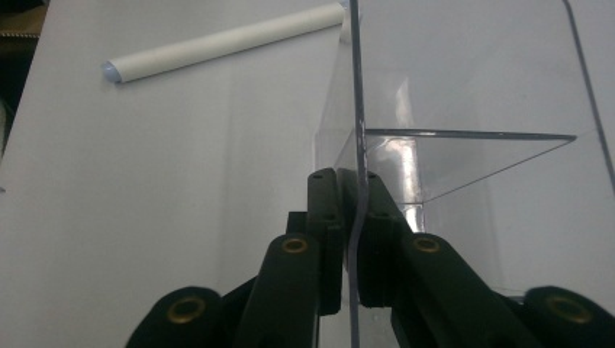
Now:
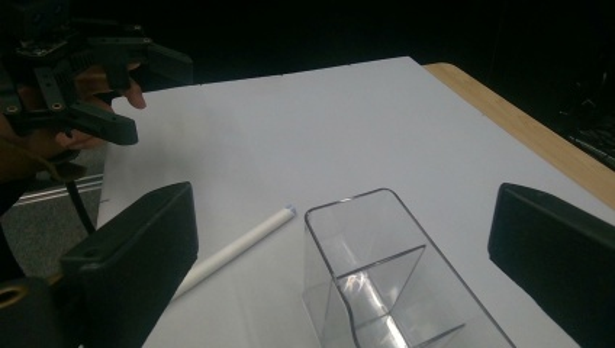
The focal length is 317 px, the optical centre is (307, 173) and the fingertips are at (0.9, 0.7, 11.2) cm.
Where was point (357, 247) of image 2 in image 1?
[419, 101]
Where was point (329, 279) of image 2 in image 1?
[352, 126]
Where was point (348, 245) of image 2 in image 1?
[407, 94]
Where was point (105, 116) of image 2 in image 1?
out of view
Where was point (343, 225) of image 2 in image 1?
[411, 61]
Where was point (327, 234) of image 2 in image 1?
[381, 64]
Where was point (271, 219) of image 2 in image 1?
[314, 13]
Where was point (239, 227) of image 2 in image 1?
[265, 10]
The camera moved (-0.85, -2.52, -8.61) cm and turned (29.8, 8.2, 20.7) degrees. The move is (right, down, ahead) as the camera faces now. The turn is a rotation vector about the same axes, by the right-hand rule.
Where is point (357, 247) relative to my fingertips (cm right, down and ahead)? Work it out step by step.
Match in image 1: (419, 101)
Lens distortion: small
Without the rotation = (419, 101) rotated by (-29.8, -8.2, -20.7) degrees = (368, 240)
Shift in x = 368 - 357 = 11 px
Pixels from centre = 368 - 307 = 61 px
Depth = (focal length * move right - pixels from centre * move ahead) / shift = (317 * (-0.85) - 61 * (-8.61)) / 11 = (-269.45 - (-525.21)) / 11 = 255.76 / 11 = 23.3 cm
Right of the camera = (x - centre x) * depth / focal length = (357 - 307) * 23.3 / 317 = 3.7 cm
Down from the camera = (y - centre y) * depth / focal length = (247 - 173) * 23.3 / 317 = 5.4 cm
Offset = (right, down, depth) - fingertips = (3.7, 5.4, 23.3) - (0.9, 0.7, 11.2) = (2.8, 4.7, 12.1) cm
Would closing now pinch that exact spot? no
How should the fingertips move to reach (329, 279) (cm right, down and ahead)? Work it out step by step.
Match in image 1: (352, 126)
Lens distortion: small
Without the rotation = (352, 126) rotated by (-29.8, -8.2, -20.7) degrees = (318, 288)
Shift in x = 318 - 329 = -11 px
Pixels from centre = 318 - 307 = 11 px
Depth = (focal length * move right - pixels from centre * move ahead) / shift = (317 * (-0.85) - 11 * (-8.61)) / (-11) = (-269.45 - (-94.71)) / (-11) = -174.74 / (-11) = 15.9 cm
Right of the camera = (x - centre x) * depth / focal length = (329 - 307) * 15.9 / 317 = 1.1 cm
Down from the camera = (y - centre y) * depth / focal length = (279 - 173) * 15.9 / 317 = 5.3 cm
Offset = (right, down, depth) - fingertips = (1.1, 5.3, 15.9) - (0.9, 0.7, 11.2) = (0.2, 4.6, 4.7) cm
Would closing now pinch that exact spot? no
